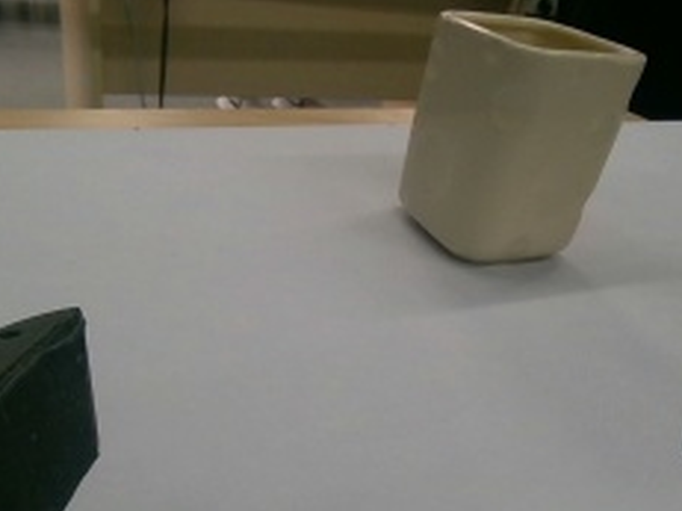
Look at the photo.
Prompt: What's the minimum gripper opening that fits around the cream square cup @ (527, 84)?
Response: about 98 mm

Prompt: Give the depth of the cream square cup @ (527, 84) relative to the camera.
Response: about 277 mm

